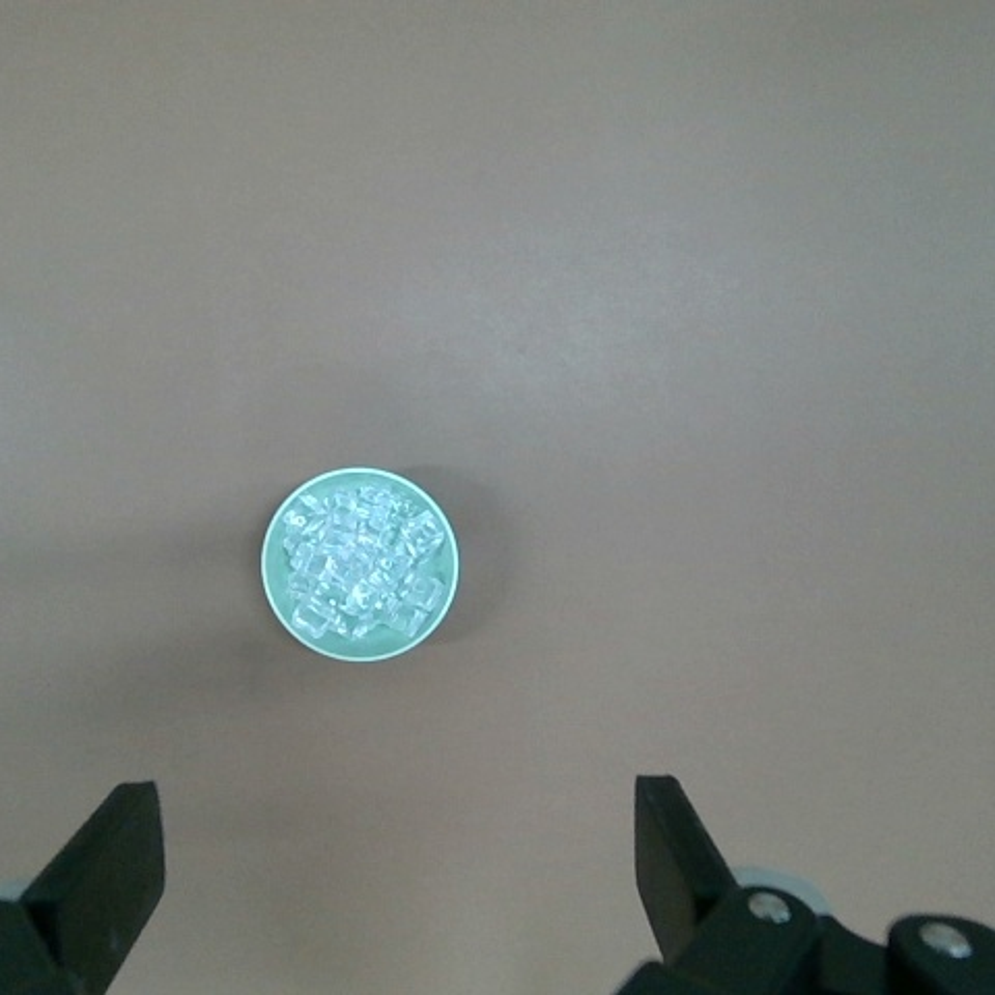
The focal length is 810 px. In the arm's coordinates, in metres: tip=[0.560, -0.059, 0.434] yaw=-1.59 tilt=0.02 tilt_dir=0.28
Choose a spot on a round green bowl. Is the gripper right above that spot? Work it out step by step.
Round green bowl: at (386, 643)
Spot straight below the gripper: (435, 534)
Error right in the image ≈ -0.036 m
Error up in the image ≈ -0.077 m
Image right, in the arm's axes = (cos(yaw), sin(yaw)) = (cos(-1.59), sin(-1.59)) = (-0.019, -1.000)
Image up, in the arm's axes = (-sin(yaw), cos(yaw)) = (1.000, -0.019)
Move = error right · image right + error up · image up = -0.036 · (-0.019, -1.000) + (-0.077) · (1.000, -0.019) = (-0.076, 0.037) m
Target = tip + move = (0.560, -0.059) + (-0.076, 0.037) = (0.484, -0.022) m
Length of the move = √((-0.076)² + 0.037²) = 0.085 m
Lined up (within 0.02 m)? 0.085 ≥ 0.02, so no
